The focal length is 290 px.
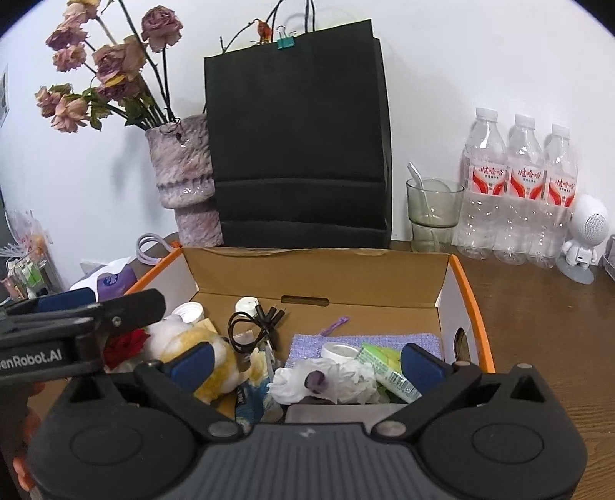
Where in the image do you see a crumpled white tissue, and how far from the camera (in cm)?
(327, 381), 17.6 cm

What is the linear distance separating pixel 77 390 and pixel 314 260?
263 millimetres

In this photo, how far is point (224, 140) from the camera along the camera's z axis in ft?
1.189

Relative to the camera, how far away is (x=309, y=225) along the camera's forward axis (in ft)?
1.276

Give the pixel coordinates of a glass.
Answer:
(434, 212)

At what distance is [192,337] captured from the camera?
0.216 m

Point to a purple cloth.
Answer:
(369,340)

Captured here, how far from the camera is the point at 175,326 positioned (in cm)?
24.1

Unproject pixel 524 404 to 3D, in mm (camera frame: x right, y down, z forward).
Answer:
(56, 33, 53)

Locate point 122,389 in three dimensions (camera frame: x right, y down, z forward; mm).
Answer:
(-59, 36, 72)

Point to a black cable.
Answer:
(254, 325)

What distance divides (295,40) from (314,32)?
0.101ft

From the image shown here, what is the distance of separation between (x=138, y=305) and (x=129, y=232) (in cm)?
76.1

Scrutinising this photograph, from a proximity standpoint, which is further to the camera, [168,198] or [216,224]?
[216,224]

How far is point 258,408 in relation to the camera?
0.636 feet

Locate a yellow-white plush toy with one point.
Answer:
(192, 342)

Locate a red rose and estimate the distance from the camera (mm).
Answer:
[125, 346], 204 mm

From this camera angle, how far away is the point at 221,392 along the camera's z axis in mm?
217

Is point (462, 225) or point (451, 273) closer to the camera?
point (451, 273)

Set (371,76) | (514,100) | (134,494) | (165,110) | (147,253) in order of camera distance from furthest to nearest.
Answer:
(147,253)
(165,110)
(514,100)
(371,76)
(134,494)

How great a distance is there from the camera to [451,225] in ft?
1.189

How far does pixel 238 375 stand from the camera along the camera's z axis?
0.229 meters

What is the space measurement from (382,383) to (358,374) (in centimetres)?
1.9
